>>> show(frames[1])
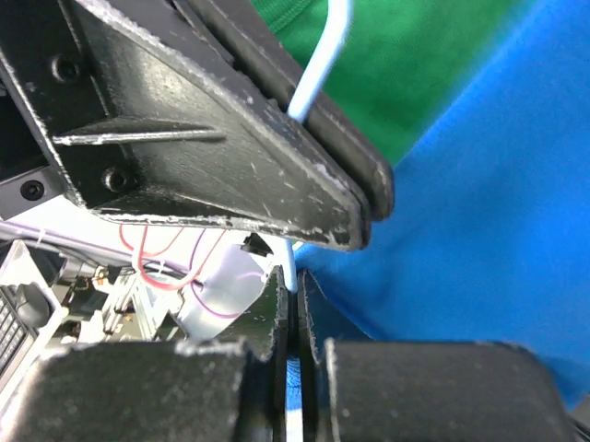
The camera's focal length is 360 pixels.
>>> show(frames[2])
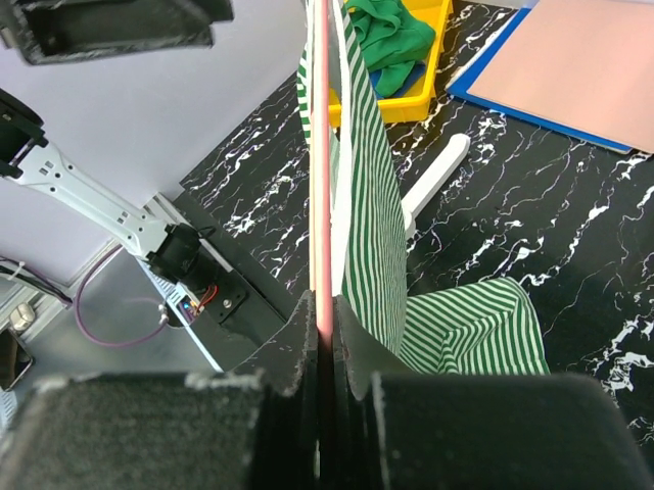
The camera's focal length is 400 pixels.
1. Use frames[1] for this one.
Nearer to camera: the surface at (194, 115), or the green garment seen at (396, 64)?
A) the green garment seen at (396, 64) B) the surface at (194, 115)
B
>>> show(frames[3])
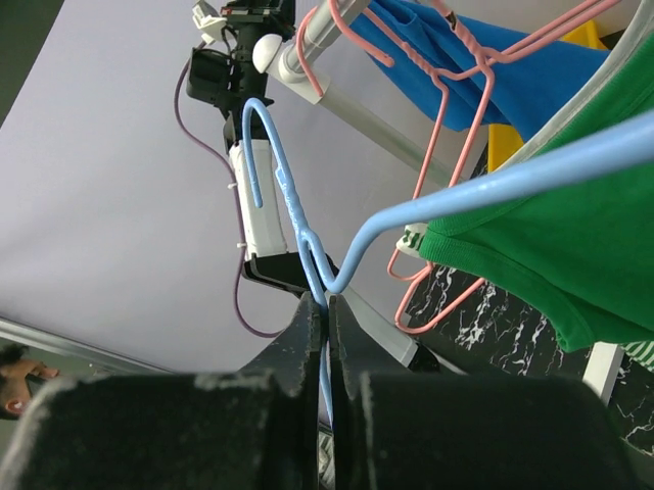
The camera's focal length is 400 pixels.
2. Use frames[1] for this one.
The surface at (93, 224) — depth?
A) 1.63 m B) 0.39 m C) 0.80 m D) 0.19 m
C
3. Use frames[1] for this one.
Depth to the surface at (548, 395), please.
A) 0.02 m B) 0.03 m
B
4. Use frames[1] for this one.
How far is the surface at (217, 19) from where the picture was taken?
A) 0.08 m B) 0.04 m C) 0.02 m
A
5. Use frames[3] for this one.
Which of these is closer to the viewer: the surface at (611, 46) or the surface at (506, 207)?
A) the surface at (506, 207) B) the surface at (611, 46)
A
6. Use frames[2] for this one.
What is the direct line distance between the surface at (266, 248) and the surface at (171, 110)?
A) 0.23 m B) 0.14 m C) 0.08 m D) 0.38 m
D
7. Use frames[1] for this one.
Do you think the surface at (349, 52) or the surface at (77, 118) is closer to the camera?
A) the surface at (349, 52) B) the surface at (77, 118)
B
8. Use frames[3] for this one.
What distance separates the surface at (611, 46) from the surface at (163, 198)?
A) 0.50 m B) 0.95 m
B
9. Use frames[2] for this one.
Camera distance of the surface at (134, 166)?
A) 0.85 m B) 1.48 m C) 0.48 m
A
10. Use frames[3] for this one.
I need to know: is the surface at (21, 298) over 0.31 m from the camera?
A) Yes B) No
A
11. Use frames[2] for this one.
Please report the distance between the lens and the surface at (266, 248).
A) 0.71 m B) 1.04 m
A
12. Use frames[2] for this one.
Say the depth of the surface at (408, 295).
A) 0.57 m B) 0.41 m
A
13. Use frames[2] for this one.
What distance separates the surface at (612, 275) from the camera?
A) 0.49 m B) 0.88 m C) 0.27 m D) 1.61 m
A
